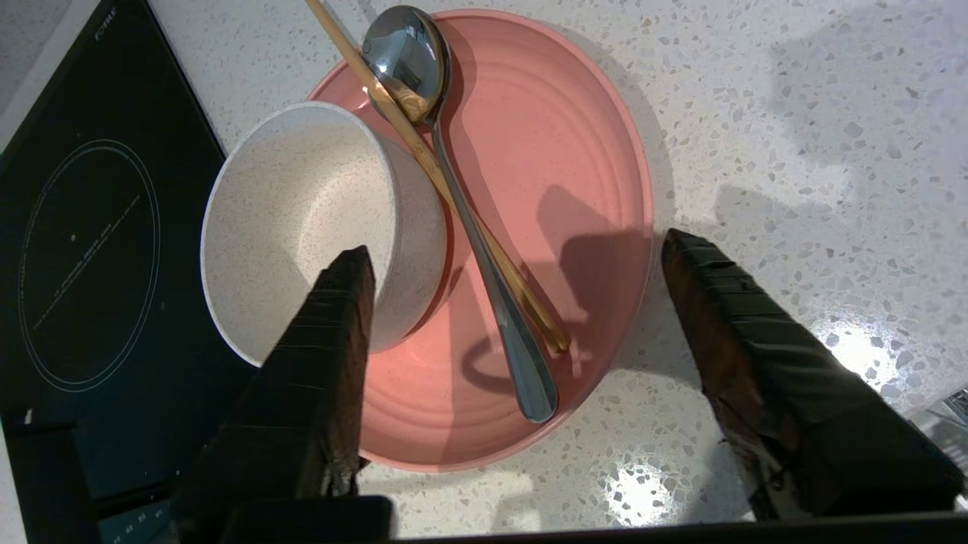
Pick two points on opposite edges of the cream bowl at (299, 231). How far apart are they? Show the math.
True size ~ 11.8 cm
Edge pixels: (201, 242), (442, 216)
Size in pixels = sqrt((442 - 201)**2 + (242 - 216)**2) = 242 px
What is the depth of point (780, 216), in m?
0.169
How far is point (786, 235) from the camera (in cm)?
16.8
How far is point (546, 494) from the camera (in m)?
0.199
